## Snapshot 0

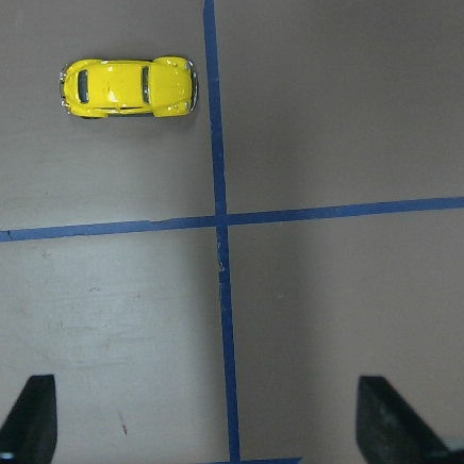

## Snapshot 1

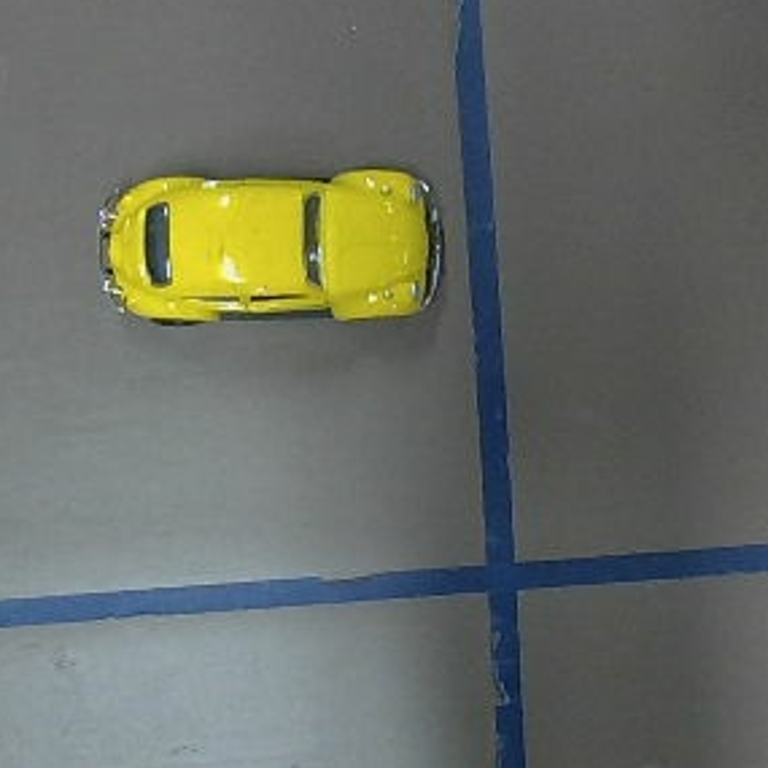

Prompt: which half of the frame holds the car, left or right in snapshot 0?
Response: Left.

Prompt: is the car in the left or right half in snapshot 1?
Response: Left.

